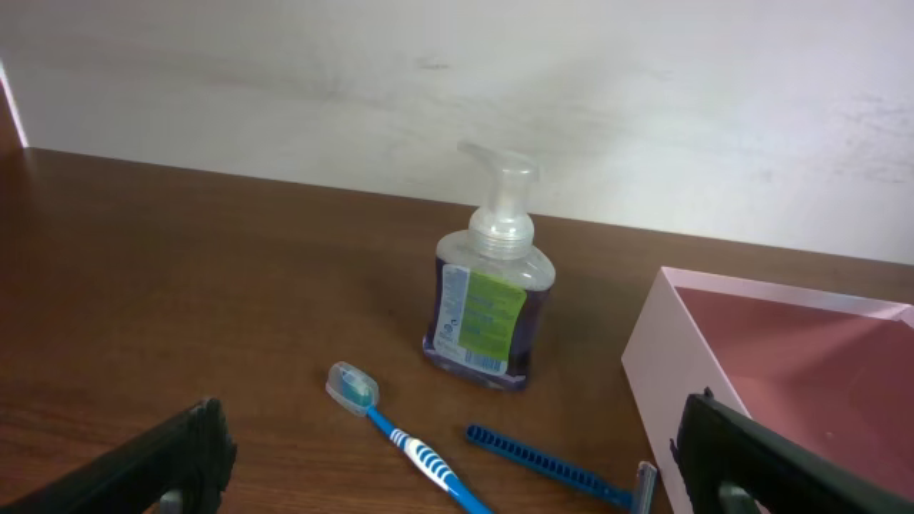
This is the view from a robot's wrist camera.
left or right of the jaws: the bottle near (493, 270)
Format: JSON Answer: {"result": "right"}
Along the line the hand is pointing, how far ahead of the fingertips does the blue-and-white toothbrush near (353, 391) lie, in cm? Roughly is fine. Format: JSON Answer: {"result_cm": 16}
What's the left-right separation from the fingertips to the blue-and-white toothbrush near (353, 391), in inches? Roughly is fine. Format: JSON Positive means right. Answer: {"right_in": -3}
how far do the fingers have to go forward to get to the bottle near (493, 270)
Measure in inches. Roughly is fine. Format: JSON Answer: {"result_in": 7}
